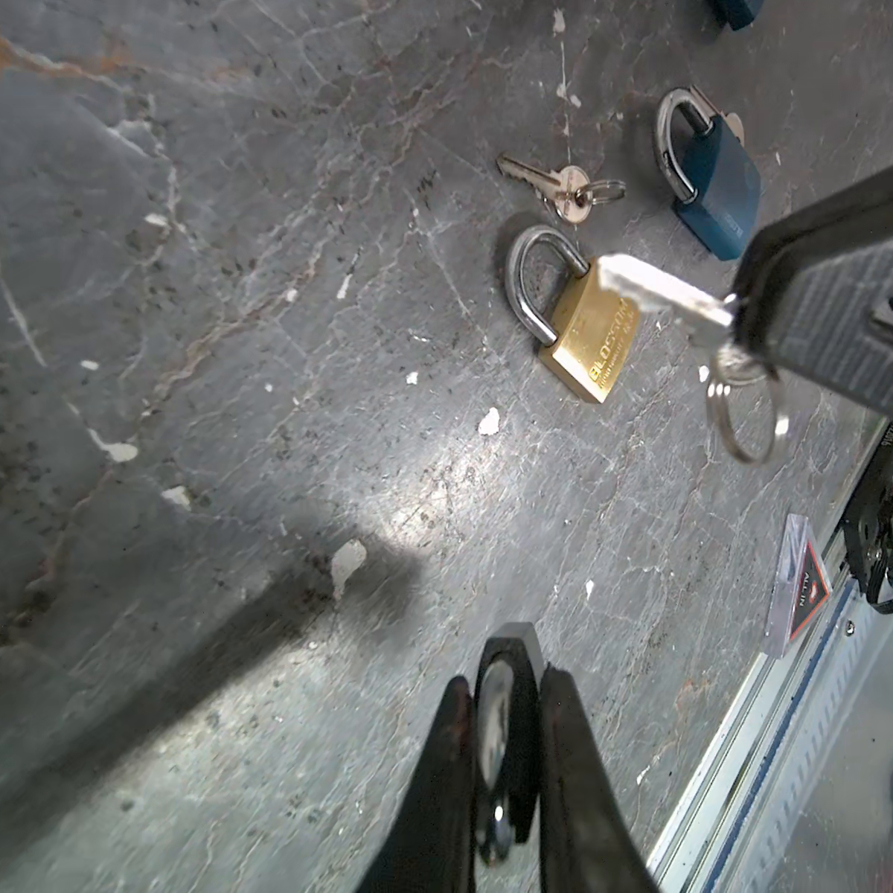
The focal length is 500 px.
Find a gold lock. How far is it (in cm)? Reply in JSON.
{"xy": [589, 333], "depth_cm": 15.2}
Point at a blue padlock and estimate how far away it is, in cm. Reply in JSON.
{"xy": [714, 178], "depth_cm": 18.1}
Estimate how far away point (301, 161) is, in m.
0.107
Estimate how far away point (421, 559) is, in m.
0.133
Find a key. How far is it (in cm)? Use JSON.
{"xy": [569, 190], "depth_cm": 15.4}
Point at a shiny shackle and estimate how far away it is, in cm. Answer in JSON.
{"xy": [539, 234], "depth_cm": 14.3}
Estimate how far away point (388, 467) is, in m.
0.125
